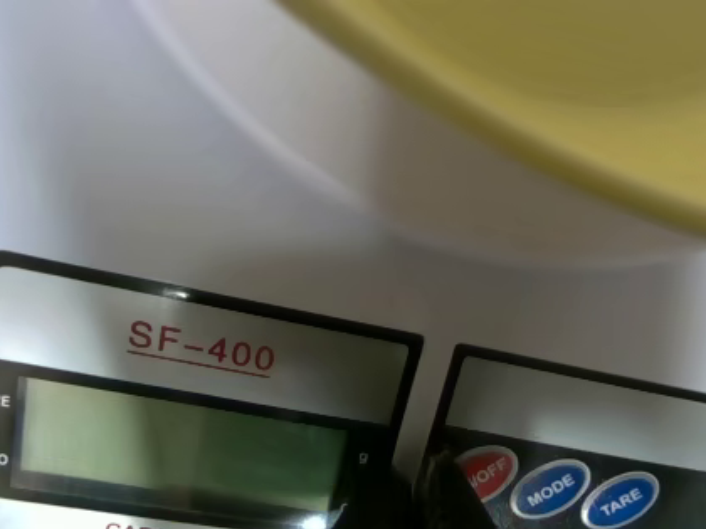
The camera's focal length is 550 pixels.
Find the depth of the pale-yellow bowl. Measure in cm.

8.5

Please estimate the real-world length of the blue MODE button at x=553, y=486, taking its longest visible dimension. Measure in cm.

1.5

